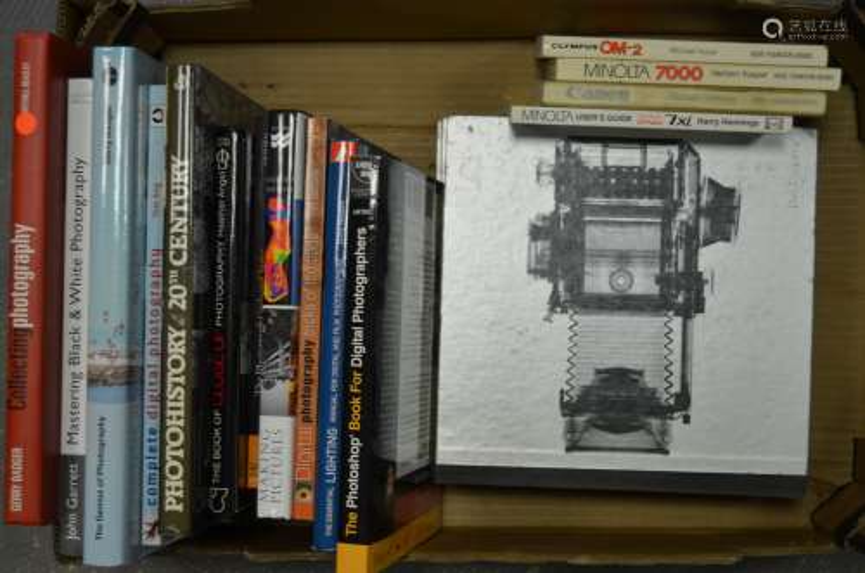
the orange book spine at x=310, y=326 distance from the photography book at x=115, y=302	0.111 m
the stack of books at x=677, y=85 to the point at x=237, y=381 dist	0.320 m
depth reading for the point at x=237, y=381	0.719 m
